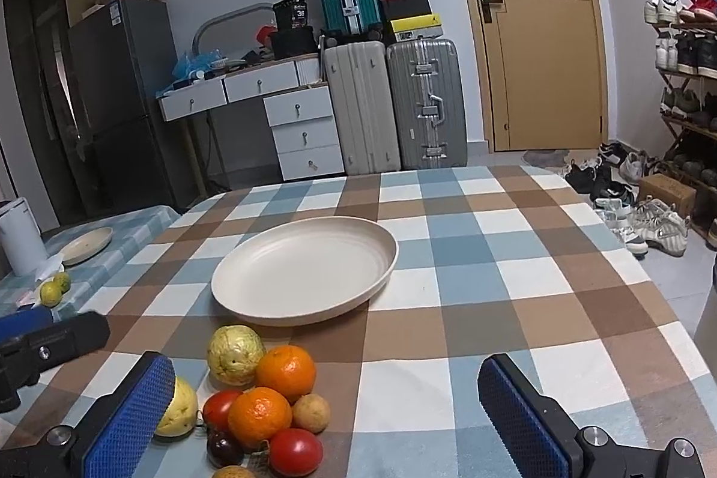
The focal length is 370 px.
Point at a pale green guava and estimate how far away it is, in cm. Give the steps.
Pixel: (235, 354)
Edges: (208, 345), (258, 365)
Span in the image = sqrt((258 - 208)^2 + (365 - 345)^2) = 54 px
Physical span ≈ 4.0 cm
Distance from the camera = focal length * physical span / span in the image = 370 * 4.0 / 54 = 27.4 cm
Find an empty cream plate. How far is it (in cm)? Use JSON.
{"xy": [304, 270], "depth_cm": 41.4}
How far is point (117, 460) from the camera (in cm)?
7.0
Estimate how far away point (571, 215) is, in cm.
41.5
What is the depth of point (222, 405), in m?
0.23
